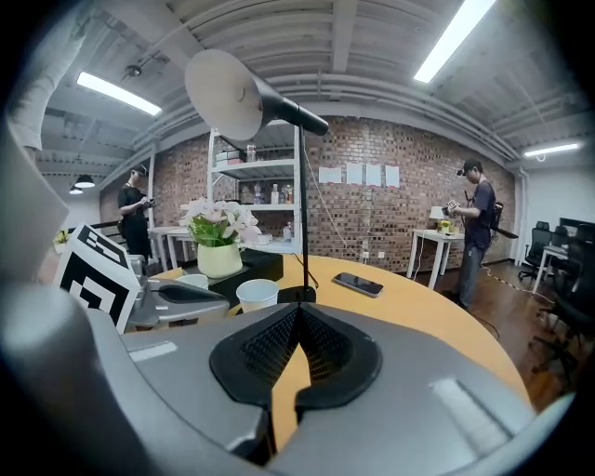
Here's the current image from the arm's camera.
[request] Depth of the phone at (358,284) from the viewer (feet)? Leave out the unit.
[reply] 1.3
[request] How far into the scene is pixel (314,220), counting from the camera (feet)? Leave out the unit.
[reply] 6.1
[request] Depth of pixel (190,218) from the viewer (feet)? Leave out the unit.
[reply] 0.9
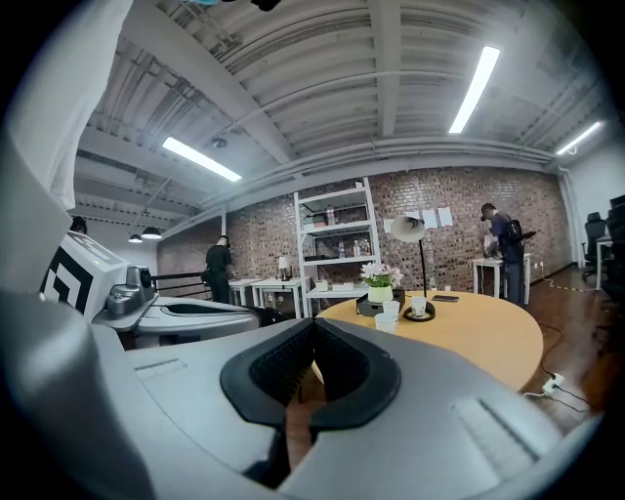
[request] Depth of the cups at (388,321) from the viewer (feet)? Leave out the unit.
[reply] 1.5
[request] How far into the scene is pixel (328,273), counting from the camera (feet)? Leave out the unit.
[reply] 7.8
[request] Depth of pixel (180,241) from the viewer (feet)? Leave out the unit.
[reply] 13.4
